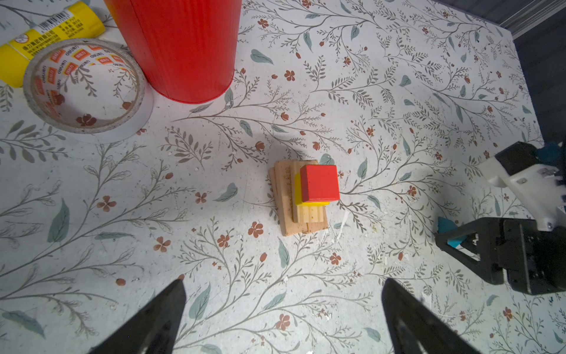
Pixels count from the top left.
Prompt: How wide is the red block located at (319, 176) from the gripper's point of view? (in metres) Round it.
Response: About 0.03 m.

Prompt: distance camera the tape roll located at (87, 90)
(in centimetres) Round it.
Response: About 20 cm.

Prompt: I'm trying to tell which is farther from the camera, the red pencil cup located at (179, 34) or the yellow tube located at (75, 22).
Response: The yellow tube.

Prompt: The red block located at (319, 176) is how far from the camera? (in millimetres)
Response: About 175 mm.

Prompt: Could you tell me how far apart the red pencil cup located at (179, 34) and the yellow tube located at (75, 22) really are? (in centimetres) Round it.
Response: About 13 cm.

